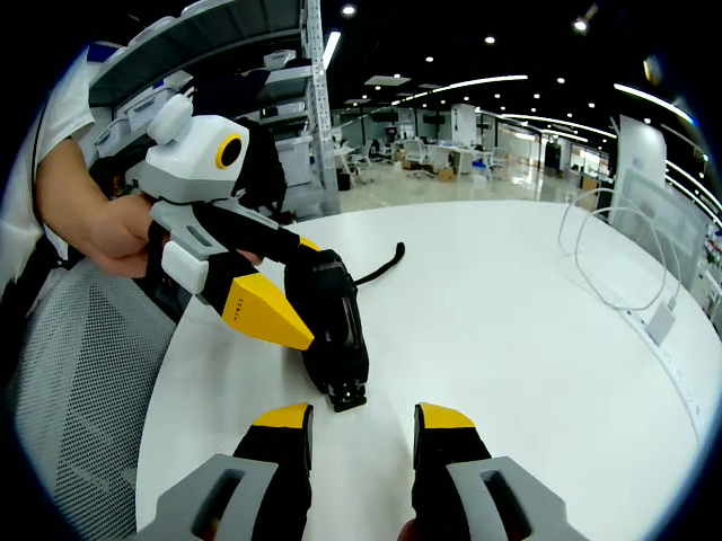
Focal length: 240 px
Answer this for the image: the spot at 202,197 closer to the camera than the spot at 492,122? yes
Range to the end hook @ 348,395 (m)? 0.155 metres
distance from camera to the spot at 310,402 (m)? 0.162 metres
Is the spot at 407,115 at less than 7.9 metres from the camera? yes
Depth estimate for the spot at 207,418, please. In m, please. 0.143 metres
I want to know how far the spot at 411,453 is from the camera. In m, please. 0.125 metres
